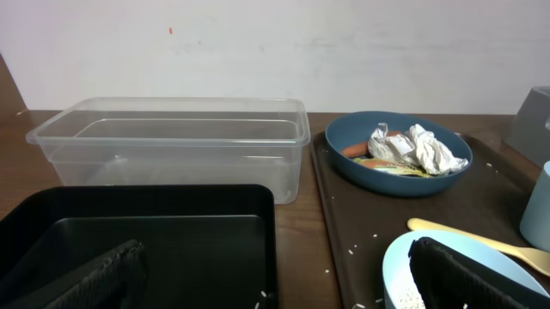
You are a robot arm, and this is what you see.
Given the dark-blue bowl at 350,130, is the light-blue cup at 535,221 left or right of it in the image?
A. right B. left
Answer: A
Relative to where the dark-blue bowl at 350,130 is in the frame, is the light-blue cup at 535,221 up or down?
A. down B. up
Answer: A
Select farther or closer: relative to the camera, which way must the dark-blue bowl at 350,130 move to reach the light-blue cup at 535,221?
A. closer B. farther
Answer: A
